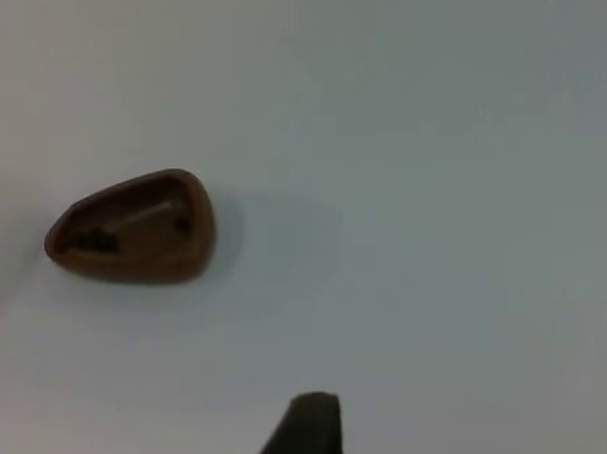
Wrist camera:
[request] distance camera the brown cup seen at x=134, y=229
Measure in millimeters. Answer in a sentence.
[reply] The z-distance from the camera to the brown cup seen at x=134, y=229 is 491 millimeters.
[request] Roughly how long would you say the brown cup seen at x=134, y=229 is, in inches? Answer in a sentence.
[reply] End to end, the brown cup seen at x=134, y=229 spans about 3.7 inches.
